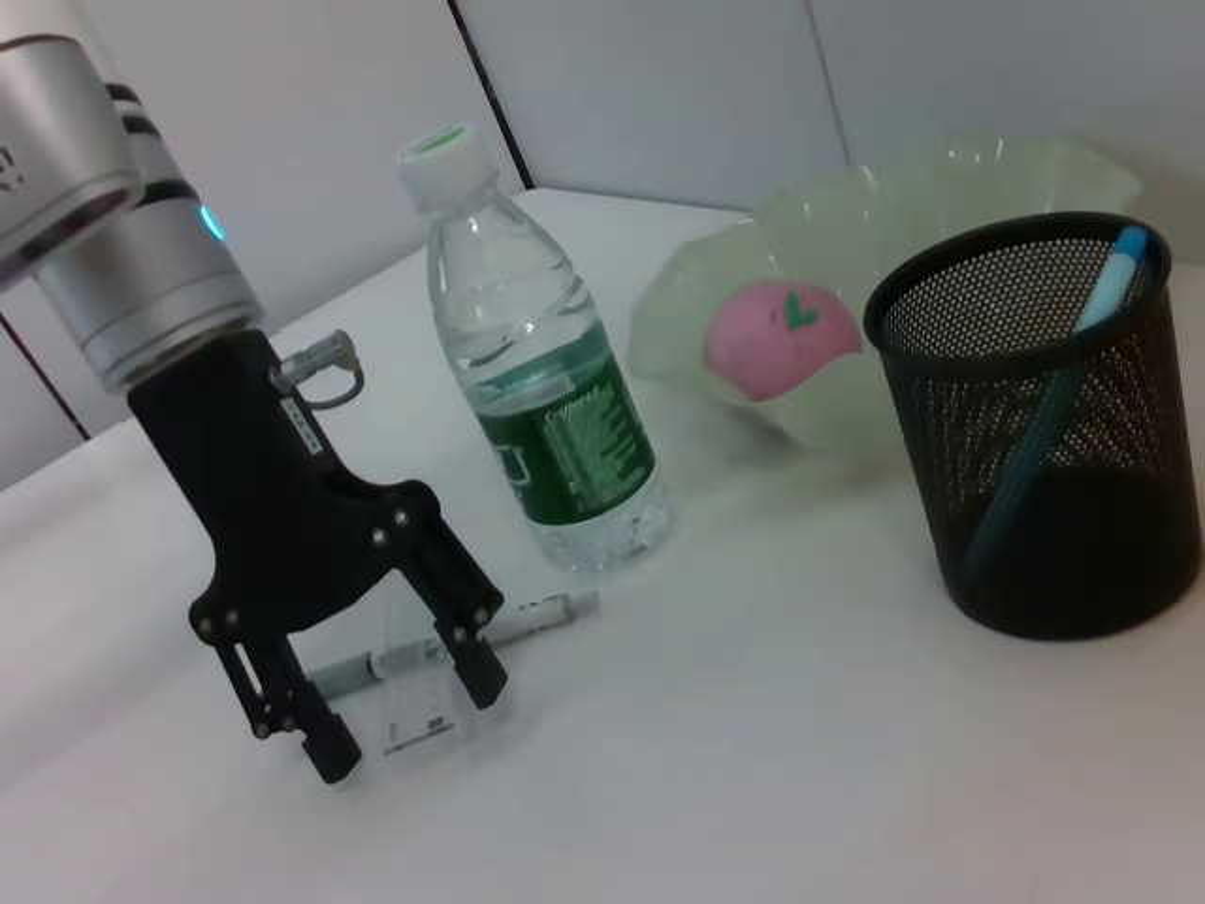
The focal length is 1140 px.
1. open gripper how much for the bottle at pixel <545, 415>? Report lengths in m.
0.06 m
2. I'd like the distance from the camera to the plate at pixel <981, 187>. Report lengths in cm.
54 cm
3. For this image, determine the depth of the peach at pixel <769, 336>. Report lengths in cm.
47 cm
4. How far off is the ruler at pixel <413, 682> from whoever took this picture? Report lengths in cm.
45 cm
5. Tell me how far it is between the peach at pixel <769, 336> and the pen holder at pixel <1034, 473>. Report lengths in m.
0.17 m
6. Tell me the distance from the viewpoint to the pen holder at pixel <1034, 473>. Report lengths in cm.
32 cm
